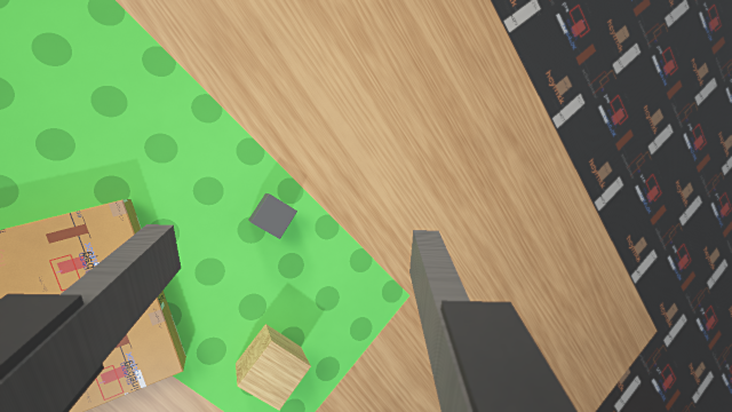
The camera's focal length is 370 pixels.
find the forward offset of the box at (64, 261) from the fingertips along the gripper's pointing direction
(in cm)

Approx. 9.2 centimeters.

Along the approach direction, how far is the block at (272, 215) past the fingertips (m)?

Approx. 0.153 meters.

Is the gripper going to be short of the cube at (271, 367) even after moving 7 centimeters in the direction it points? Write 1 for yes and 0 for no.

1

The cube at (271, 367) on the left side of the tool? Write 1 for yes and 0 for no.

1

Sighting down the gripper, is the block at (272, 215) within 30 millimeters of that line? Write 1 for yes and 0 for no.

0

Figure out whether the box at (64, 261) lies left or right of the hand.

Left.

